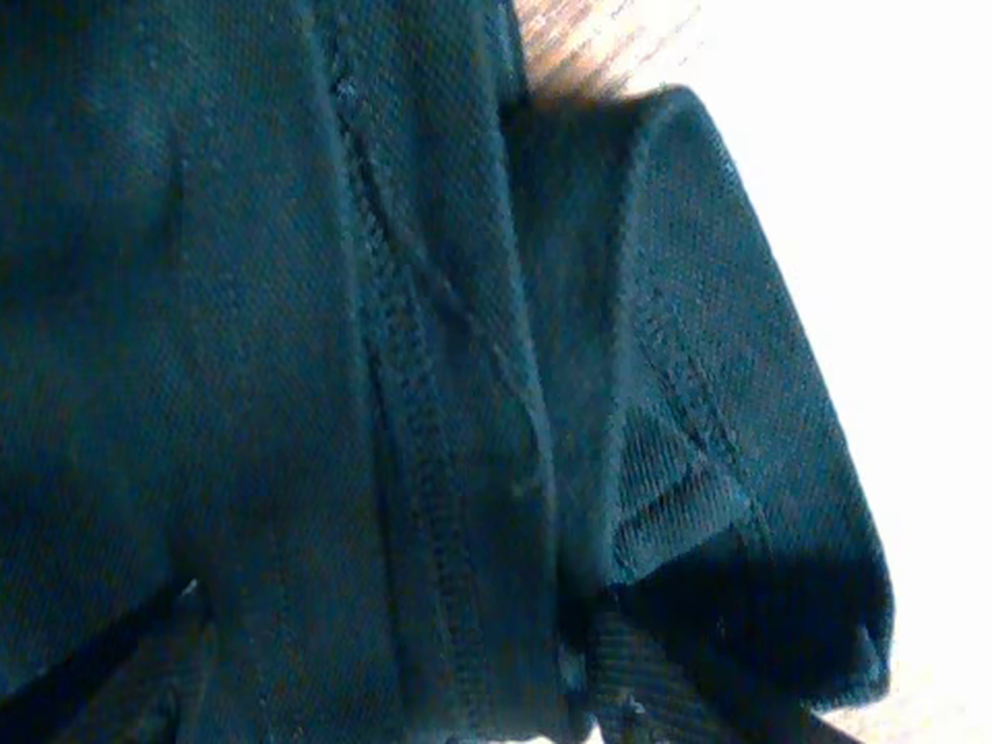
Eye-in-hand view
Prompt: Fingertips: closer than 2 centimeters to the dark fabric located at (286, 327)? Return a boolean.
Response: False

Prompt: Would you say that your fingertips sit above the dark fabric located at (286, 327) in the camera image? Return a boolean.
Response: False

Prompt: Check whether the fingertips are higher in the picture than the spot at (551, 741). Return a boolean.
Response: True

